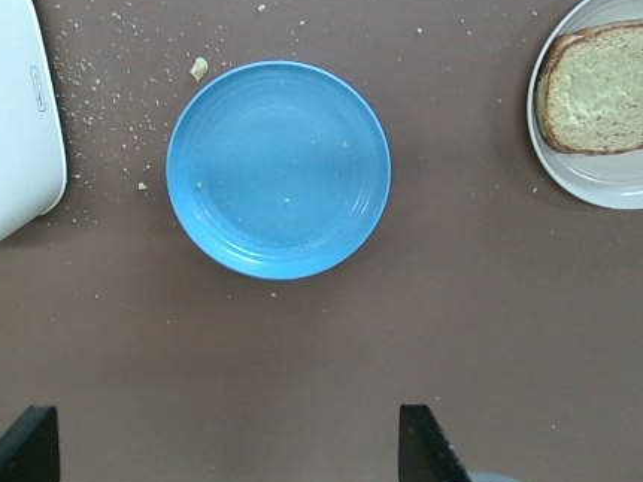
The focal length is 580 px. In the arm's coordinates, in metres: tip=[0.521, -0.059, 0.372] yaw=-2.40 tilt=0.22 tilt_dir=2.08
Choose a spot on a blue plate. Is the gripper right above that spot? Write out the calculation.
Blue plate: pixel (278, 158)
Where the gripper would land: (276, 144)
Error right in the picture: about 0.001 m
Error up in the picture: about -0.014 m
Picture right, in the arm's axes = (cos(yaw), sin(yaw)) = (cos(-2.40), sin(-2.40)) = (-0.737, -0.675)
Picture up, in the arm's axes = (-sin(yaw), cos(yaw)) = (0.675, -0.737)
Move = error right * picture right + error up * picture up = 0.001 * (-0.737, -0.675) + (-0.014) * (0.675, -0.737) = (-0.010, 0.010) m
New position = tip + move = (0.521, -0.059) + (-0.010, 0.010) = (0.511, -0.049) m
Distance to move = sqrt((-0.010)^2 + 0.010^2) = 0.014 m
Lined up (within 0.02 m)? 0.014 < 0.02, so yes
